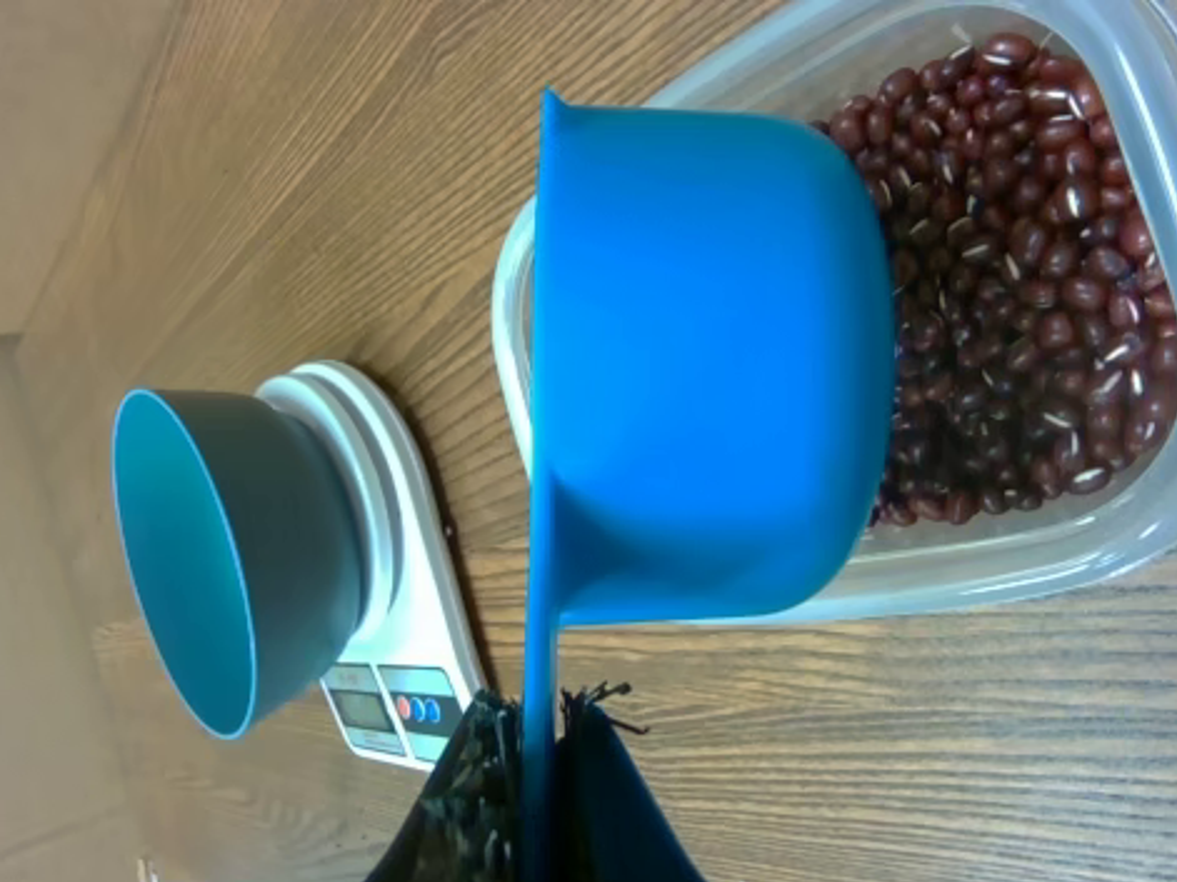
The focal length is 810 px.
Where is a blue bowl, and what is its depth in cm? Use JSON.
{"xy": [241, 540], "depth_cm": 31.4}
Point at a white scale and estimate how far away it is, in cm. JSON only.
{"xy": [401, 685], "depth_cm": 41.3}
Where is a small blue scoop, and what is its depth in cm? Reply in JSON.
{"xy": [710, 296], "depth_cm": 9.7}
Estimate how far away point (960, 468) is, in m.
0.167
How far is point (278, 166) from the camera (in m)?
0.446
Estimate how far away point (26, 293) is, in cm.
88.8
